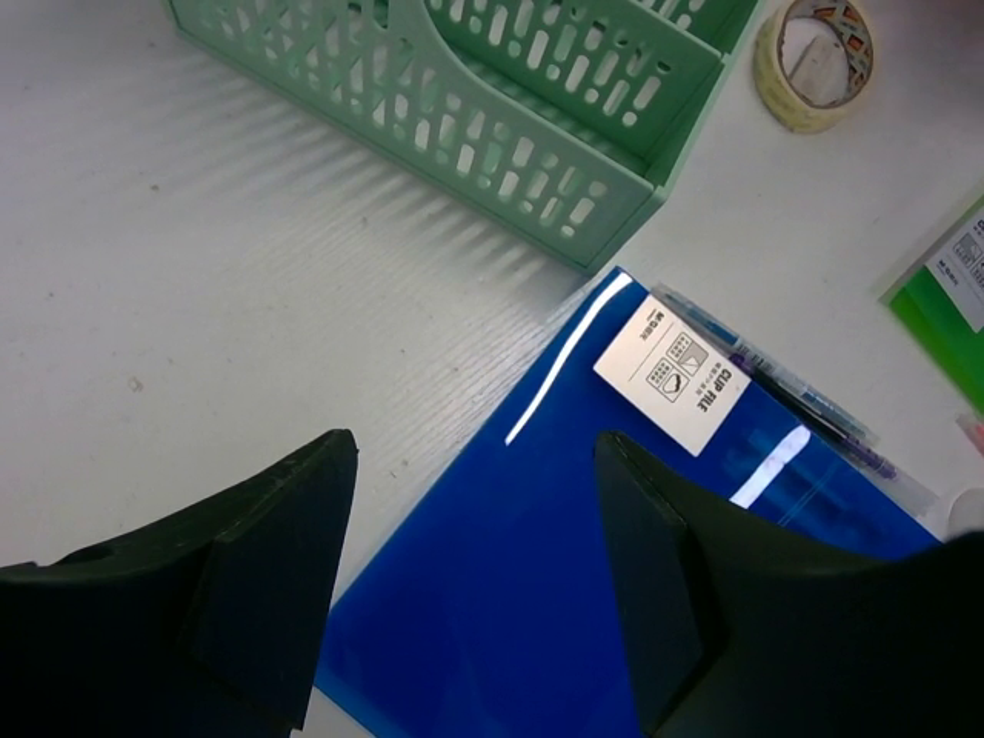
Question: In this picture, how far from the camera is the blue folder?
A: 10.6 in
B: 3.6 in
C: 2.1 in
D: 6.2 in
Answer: A

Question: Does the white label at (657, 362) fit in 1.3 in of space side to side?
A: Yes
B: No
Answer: B

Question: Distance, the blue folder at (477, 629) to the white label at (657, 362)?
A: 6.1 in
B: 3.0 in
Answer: A

